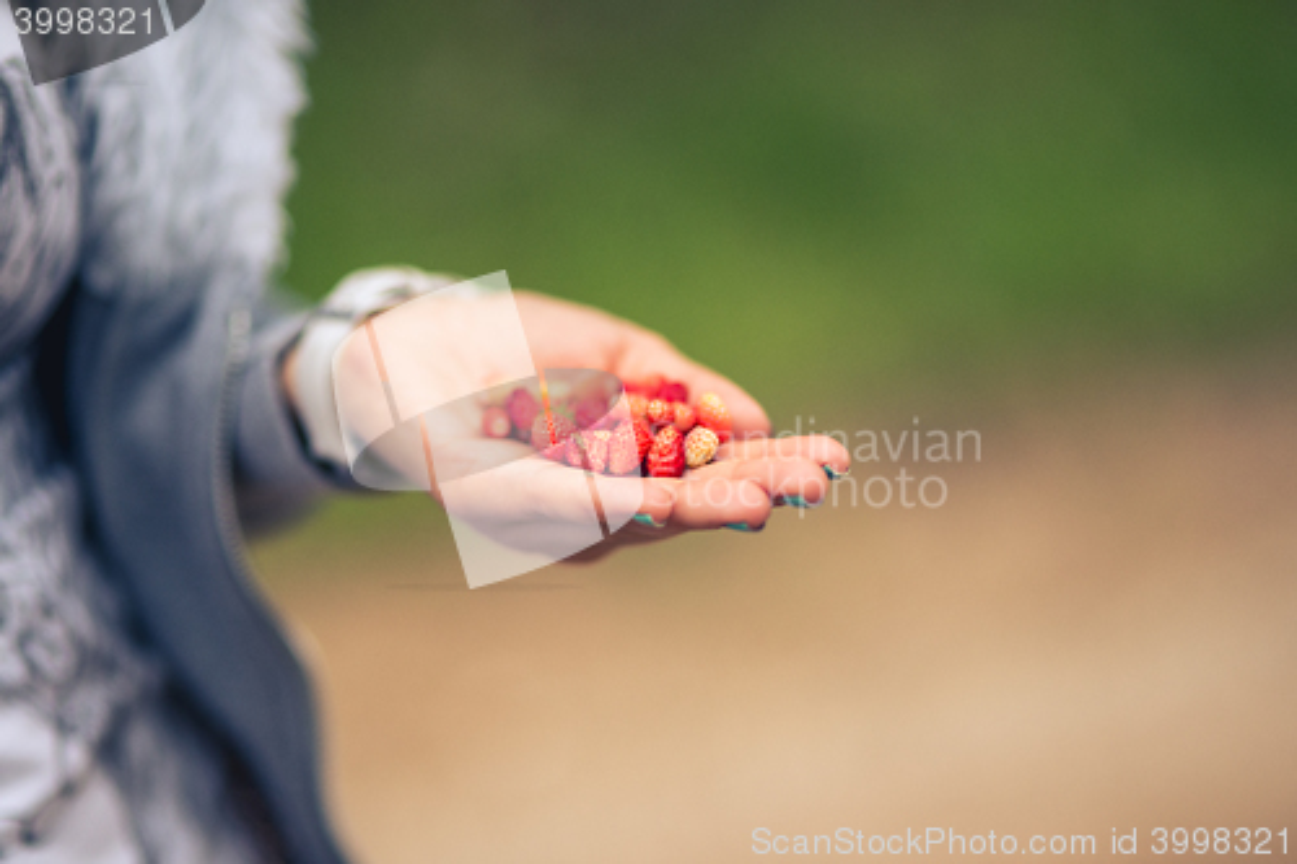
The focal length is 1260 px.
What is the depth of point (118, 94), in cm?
35.3
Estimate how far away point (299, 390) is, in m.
0.391
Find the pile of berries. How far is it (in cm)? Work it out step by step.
Position in the image: (618, 429)
Opposite edges: (483, 424), (730, 432)
Size in the image = √((730 − 483)² + (432 − 424)²) = 247 px
Real size ≈ 7.5 cm
Depth = focal length × real size ÷ size in the image = 1260 × 7.5 ÷ 247 = 38.3 cm
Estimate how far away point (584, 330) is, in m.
0.424
